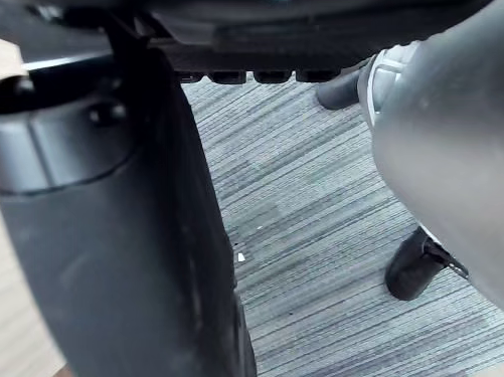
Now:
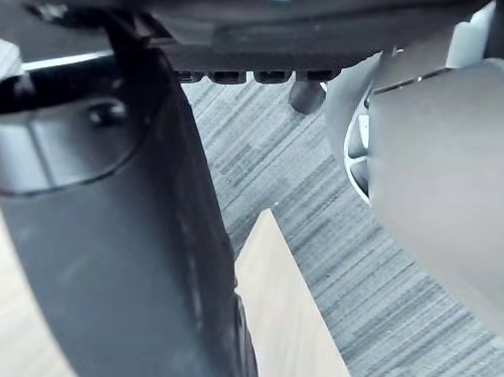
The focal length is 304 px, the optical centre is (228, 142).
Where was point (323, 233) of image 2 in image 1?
[298, 270]
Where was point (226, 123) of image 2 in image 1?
[232, 132]
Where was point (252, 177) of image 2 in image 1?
[242, 194]
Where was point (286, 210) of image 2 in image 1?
[267, 237]
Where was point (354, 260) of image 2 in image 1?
[321, 306]
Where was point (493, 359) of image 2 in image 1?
out of view
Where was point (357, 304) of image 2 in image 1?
[312, 349]
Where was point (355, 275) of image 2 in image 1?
[318, 321]
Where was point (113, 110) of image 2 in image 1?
on the gripper
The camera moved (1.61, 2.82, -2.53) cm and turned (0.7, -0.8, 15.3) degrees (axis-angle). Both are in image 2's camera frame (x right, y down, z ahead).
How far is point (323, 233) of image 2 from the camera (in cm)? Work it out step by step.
In image 1: (298, 270)
Lens distortion: small
Corrected for the turn = (298, 270) rotated by (-0.7, 0.8, -15.3) degrees = (335, 251)
Parallax in y = 251 - 233 = 18 px
Pixels from centre = 251 - 142 = 109 px
Depth = (focal length * move down - pixels from centre * move ahead) / parallax = (304 * 2.82 - 109 * (-2.53)) / 18 = (857.28 - (-275.77)) / 18 = 1133.05 / 18 = 62.9 cm
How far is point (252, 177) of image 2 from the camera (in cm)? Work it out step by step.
In image 1: (242, 194)
Lens distortion: small
Corrected for the turn = (242, 194) rotated by (-0.7, 0.8, -15.3) degrees = (260, 192)
Parallax in y = 192 - 177 = 15 px
Pixels from centre = 192 - 142 = 50 px
Depth = (focal length * move down - pixels from centre * move ahead) / parallax = (304 * 2.82 - 50 * (-2.53)) / 15 = (857.28 - (-126.5)) / 15 = 983.78 / 15 = 65.6 cm
